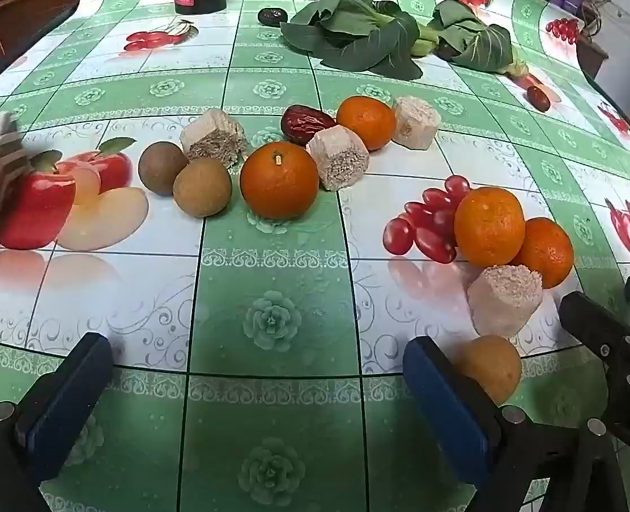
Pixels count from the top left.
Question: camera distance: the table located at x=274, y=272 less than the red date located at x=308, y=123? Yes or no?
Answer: yes

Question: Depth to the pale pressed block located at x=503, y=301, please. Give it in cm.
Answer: about 11.8 cm

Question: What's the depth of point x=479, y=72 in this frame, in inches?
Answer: about 11.0 in

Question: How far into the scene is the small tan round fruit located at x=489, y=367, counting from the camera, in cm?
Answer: about 9.9 cm

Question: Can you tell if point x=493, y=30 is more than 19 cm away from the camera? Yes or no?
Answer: yes

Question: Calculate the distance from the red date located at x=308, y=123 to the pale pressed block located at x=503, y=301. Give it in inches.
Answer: about 4.7 in

